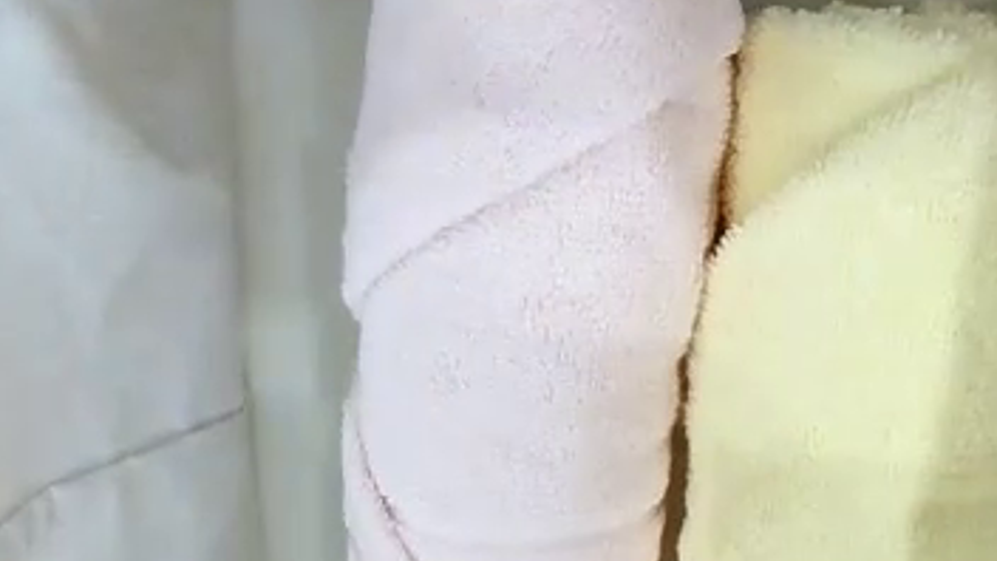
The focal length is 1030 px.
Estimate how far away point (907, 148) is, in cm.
16.7
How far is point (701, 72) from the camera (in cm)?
17.9
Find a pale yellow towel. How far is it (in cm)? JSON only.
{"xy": [873, 449], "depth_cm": 18.9}
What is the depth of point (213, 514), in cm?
27.2
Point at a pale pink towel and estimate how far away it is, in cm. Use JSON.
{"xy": [505, 364], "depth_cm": 19.4}
